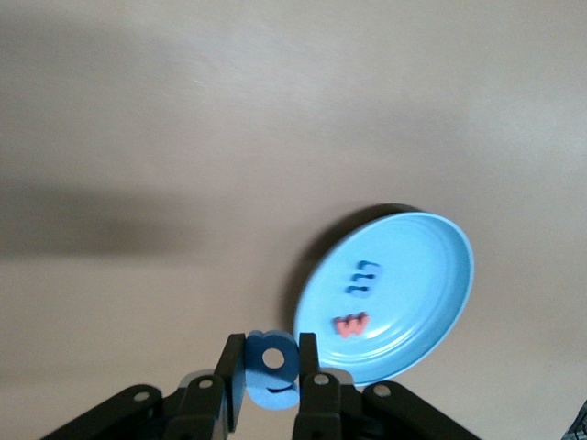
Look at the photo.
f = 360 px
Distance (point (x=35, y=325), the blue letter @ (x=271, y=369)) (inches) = 8.2
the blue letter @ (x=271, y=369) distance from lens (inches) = 5.7
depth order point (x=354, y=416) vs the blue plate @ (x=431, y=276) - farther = blue plate @ (x=431, y=276)
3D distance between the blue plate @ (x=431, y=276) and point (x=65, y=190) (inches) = 13.1
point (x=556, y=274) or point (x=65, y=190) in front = point (x=65, y=190)
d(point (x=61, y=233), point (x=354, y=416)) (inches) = 8.8
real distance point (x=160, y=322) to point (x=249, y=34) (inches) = 8.9
